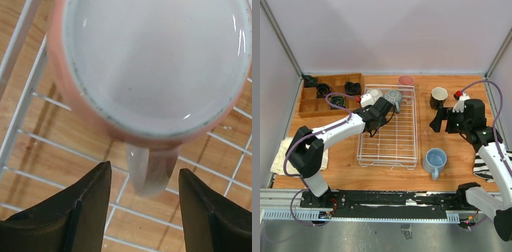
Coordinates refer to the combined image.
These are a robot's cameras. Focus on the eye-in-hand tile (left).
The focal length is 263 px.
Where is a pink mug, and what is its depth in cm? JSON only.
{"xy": [155, 51], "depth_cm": 9.3}
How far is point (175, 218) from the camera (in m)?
0.263
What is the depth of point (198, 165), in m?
0.258
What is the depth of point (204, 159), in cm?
25.9
